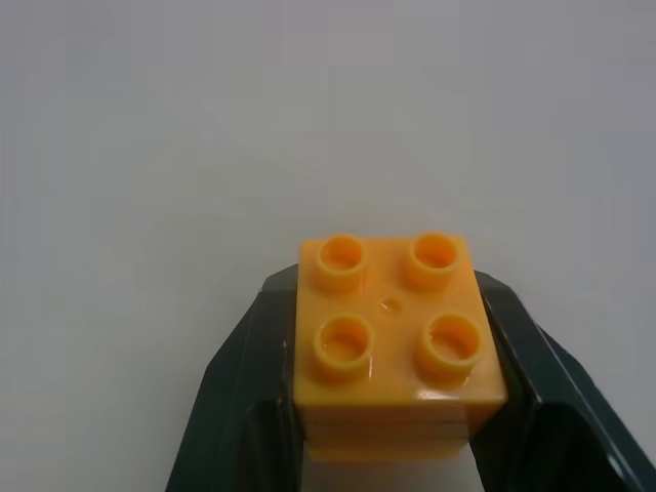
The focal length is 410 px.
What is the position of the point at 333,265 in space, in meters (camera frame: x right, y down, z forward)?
(0.001, 0.003, 0.075)

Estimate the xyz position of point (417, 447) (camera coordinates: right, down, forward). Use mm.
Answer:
(17, 37, 74)

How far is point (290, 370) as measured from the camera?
6.4 cm

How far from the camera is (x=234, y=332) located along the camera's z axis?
0.07 metres

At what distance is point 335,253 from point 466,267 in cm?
2.5

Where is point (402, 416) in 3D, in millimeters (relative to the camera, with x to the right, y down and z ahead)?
(12, 27, 64)

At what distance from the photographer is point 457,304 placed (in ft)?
0.23

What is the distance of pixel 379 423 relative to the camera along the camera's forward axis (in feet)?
0.22

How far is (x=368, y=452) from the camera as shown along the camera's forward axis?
0.250 ft

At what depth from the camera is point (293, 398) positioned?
0.204 ft

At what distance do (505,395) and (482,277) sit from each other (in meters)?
0.03

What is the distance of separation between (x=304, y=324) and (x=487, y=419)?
33 millimetres

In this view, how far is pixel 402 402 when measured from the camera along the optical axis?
6.0 cm

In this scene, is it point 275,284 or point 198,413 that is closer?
point 198,413

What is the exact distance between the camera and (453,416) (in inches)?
2.51

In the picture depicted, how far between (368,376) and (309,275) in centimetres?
2.2

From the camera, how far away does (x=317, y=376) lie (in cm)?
6.3

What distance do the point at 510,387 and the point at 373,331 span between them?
2.2 centimetres
